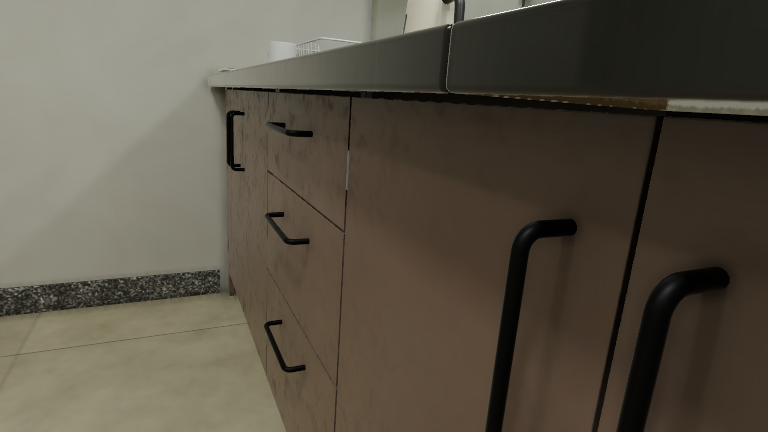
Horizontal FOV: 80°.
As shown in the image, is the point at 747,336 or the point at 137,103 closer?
the point at 747,336

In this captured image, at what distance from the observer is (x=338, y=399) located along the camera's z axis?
65.5cm

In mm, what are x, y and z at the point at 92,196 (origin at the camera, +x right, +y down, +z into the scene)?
(-1017, -68, 1602)

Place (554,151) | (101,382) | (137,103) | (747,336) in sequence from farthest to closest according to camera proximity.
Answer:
(137,103), (101,382), (554,151), (747,336)

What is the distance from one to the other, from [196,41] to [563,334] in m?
1.694

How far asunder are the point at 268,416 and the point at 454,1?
110.1 cm

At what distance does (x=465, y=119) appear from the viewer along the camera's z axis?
1.151 ft

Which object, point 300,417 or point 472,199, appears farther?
point 300,417

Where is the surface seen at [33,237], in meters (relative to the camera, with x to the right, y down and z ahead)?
(-1.190, 0.073, 1.558)

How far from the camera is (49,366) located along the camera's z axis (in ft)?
4.320

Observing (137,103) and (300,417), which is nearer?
(300,417)

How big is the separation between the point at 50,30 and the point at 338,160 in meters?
1.384

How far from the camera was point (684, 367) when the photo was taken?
0.208 m

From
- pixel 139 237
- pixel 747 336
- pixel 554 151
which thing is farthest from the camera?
pixel 139 237

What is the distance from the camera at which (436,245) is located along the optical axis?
15.62 inches

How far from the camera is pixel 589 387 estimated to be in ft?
0.841

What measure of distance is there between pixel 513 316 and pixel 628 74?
5.58 inches

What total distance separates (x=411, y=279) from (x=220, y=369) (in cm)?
112.3

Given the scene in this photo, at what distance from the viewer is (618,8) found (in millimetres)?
166

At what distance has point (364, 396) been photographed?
1.849 ft

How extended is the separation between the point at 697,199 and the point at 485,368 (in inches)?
7.71

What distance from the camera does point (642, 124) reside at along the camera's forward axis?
22.1cm

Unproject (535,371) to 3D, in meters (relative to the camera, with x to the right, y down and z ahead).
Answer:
(0.097, 0.100, 0.294)
